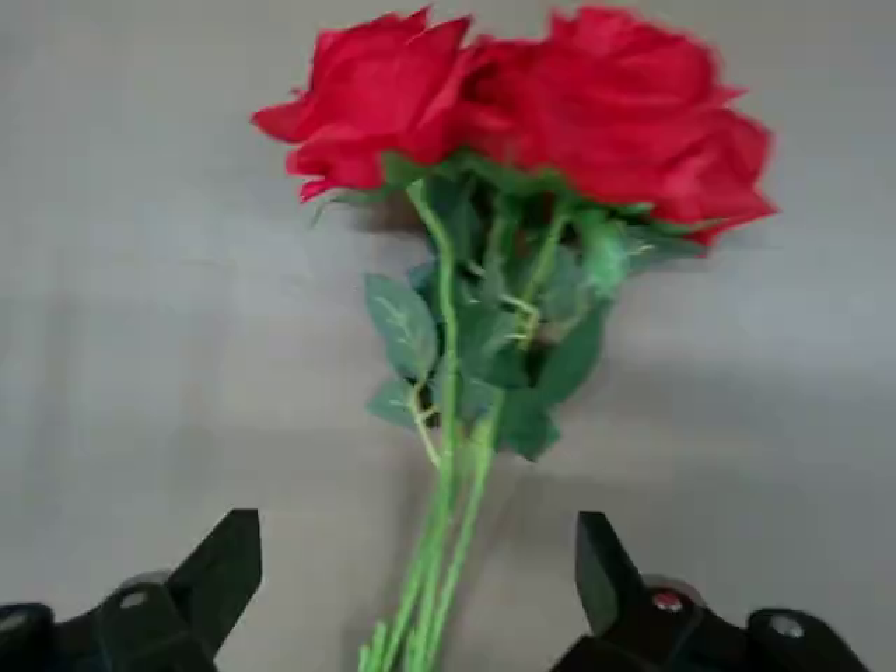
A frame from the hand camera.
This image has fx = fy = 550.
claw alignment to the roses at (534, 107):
1.4in to the right / 4.9in up
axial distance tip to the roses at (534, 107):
1.5in
